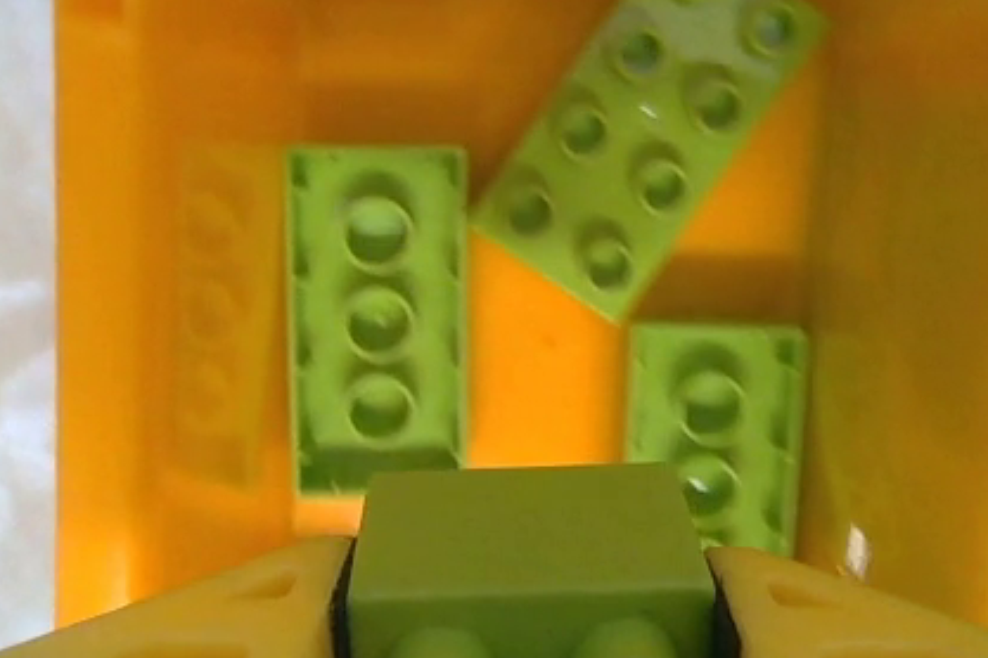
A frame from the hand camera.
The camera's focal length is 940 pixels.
After a horizontal flip of the picture, would the light green lego @ [377, 214] sit further to the left or right than the green brick @ [529, 604]?
Answer: Right.
Measuring horizontal pixel position from the image's left edge, is the light green lego @ [377, 214] farther from that edge than the green brick @ [529, 604]?
Answer: No.
Switching sharp focus from the green brick @ [529, 604] to the light green lego @ [377, 214], should the focus distance move nearer or farther?
Answer: Farther.
After a quarter turn clockwise of the image, which of the light green lego @ [377, 214] or the green brick @ [529, 604] lies closer to the right edge?
Answer: The light green lego.
